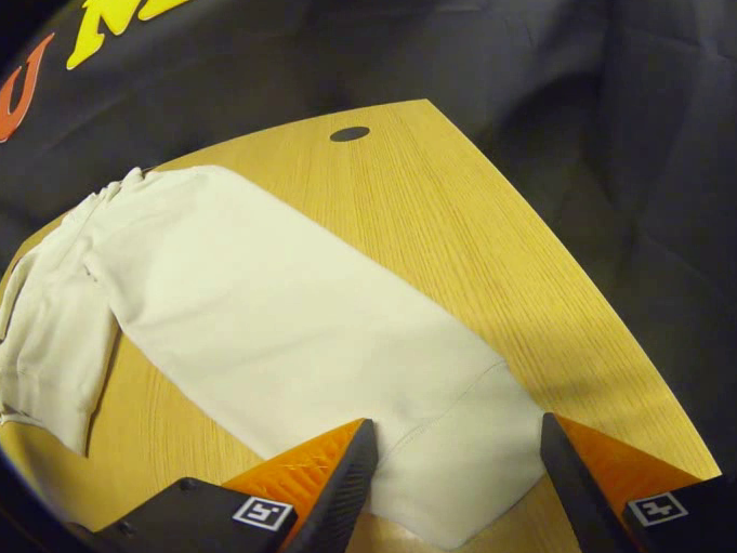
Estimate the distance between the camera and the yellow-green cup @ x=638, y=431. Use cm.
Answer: Not found.
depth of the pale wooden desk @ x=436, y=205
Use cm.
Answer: Around 25.6 centimeters.
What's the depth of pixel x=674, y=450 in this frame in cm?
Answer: Around 8.8 centimeters.
